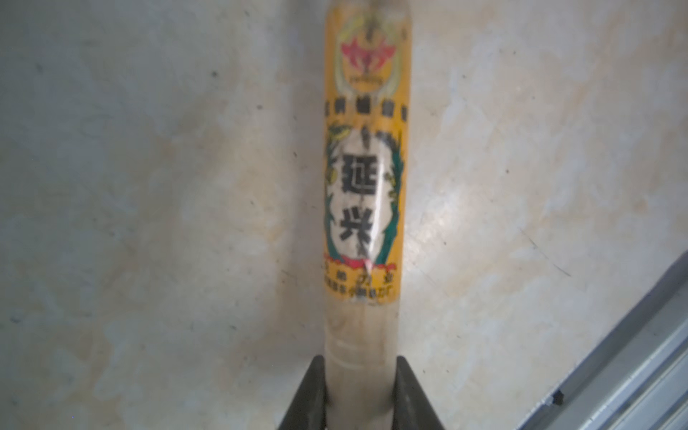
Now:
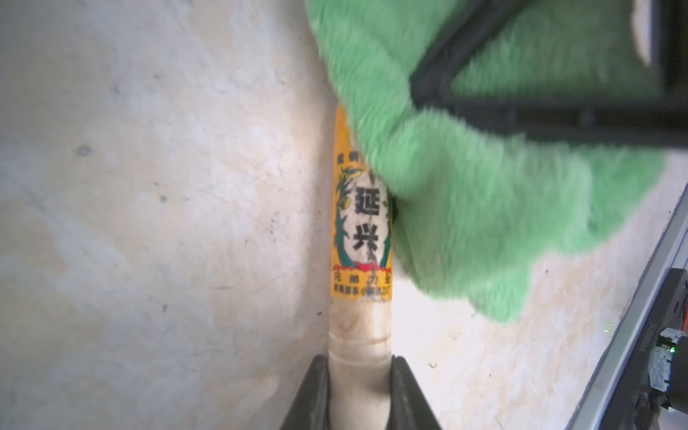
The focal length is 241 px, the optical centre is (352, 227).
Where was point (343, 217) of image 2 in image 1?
moved
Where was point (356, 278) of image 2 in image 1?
moved
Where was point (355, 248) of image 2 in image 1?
moved
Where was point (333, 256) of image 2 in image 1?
moved
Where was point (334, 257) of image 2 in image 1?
moved
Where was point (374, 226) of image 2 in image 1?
moved
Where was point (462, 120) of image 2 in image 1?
out of view
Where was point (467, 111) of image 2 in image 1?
out of view
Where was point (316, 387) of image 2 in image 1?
on the gripper
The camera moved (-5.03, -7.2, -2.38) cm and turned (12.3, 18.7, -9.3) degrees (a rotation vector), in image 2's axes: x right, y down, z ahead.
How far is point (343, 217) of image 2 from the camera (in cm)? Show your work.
Same point in image 1: it moved, so can't triangulate
Estimated depth ≈ 7.9 cm
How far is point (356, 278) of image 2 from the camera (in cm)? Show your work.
Same point in image 1: it moved, so can't triangulate
Estimated depth ≈ 7.8 cm
